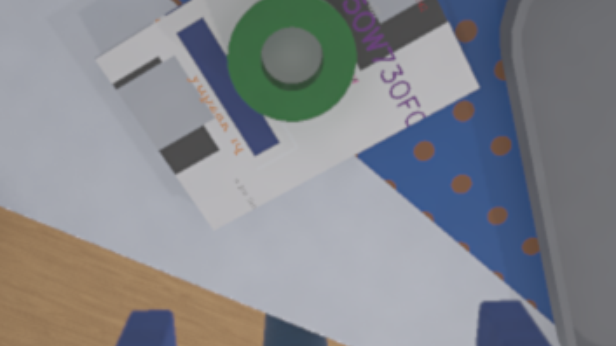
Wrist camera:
**Who's closer to the camera, the point at <402, 123> or the point at <445, 306>? Tell me briefly.**
The point at <402, 123> sits closer.

**The book at <250, 145> is how far from the camera? Tell me briefly.**
It's 31 cm away.

**Out of the point at <433, 163> and the point at <239, 334>, which is closer in? Tell me briefly.**
The point at <433, 163>.

**distance from camera to the point at <194, 158>? Tell me briefly.**
Around 31 cm.

